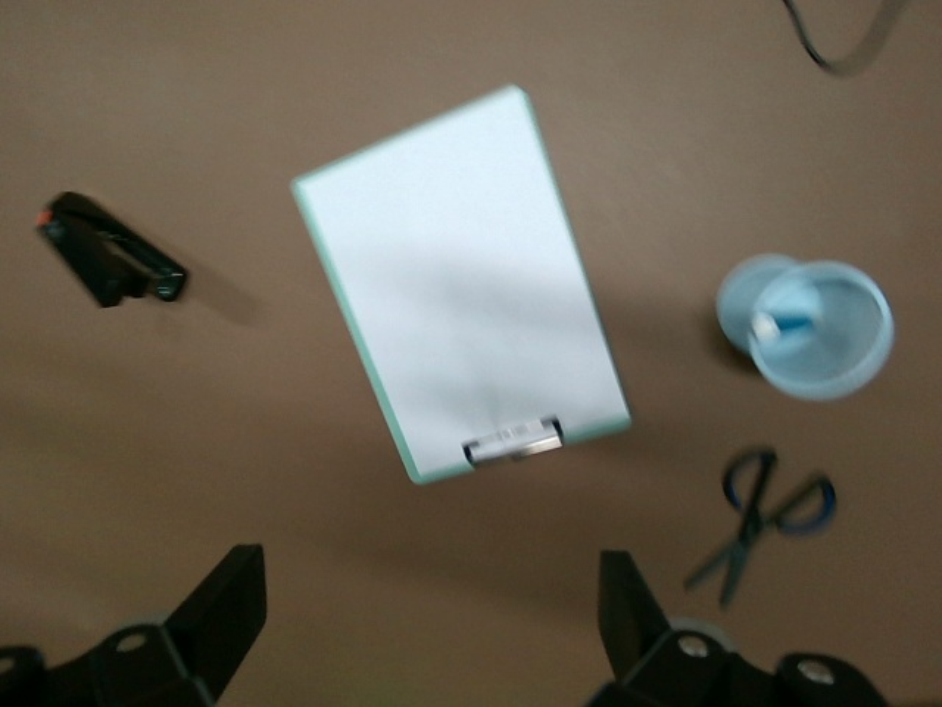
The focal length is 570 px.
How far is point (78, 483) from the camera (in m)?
0.631
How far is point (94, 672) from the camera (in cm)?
9.9
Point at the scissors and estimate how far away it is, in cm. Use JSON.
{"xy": [752, 525], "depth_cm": 52.3}
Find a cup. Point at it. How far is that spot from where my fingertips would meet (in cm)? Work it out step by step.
Where the fingertips would meet: at (437, 563), depth ~ 16.4 cm
Cup: at (824, 355), depth ~ 43.5 cm
Ahead = object depth - fingertip depth = 43.5 - 16.4 = 27.1 cm
Right of the fingertips ~ 28.0 cm
Down from the fingertips ~ -6.0 cm
Distance = sqrt(ahead**2 + right**2 + down**2) = sqrt(27.1**2 + 28.0**2 + (-6.0)**2) = 39.4 cm
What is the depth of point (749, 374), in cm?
49.6
